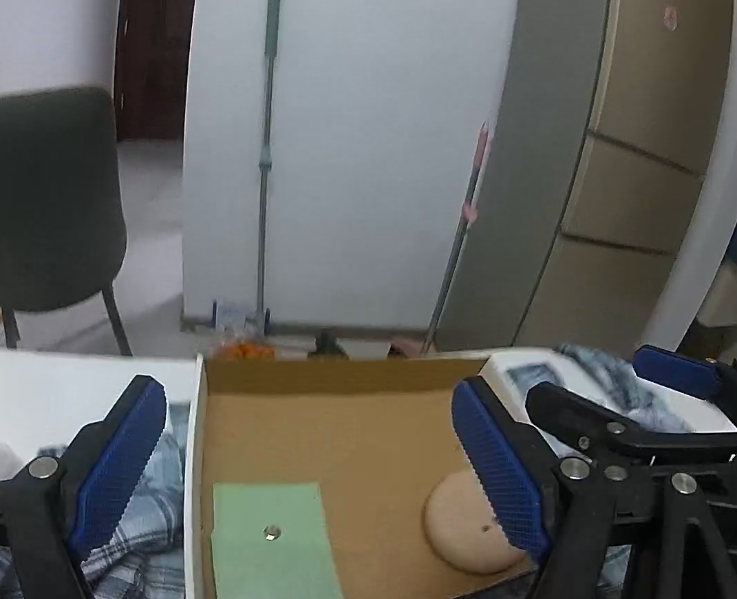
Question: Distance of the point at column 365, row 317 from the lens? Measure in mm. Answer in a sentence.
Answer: From the viewpoint of this photo, the point at column 365, row 317 is 1557 mm away.

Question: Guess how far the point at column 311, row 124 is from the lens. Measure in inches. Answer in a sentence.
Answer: From where the picture was taken, the point at column 311, row 124 is about 44.8 in away.

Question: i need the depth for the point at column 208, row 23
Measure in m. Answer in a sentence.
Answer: The point at column 208, row 23 is at a depth of 0.912 m.

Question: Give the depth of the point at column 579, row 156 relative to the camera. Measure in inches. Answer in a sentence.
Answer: Relative to the camera, the point at column 579, row 156 sits at a depth of 33.7 in.

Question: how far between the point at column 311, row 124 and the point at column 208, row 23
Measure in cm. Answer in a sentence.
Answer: In the real scene, the point at column 311, row 124 and the point at column 208, row 23 are separated by 42.4 cm, point to point.

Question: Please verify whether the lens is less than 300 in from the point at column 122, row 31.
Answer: yes

